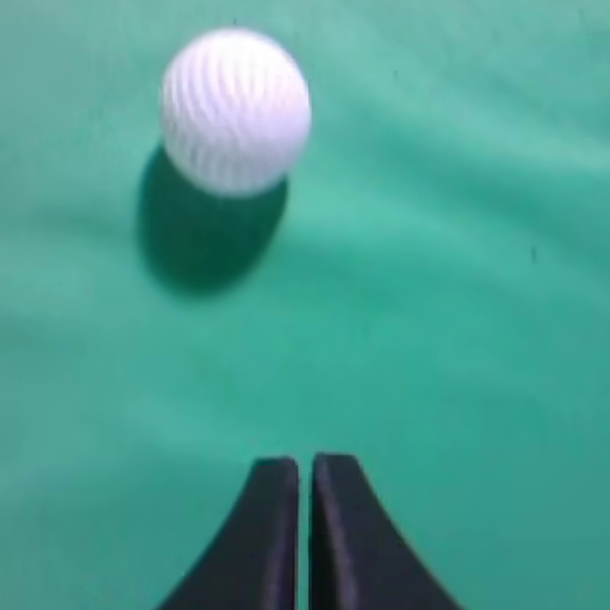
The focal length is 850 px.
distance from camera to the ball = 208 millimetres
the ball est. width = 37 millimetres
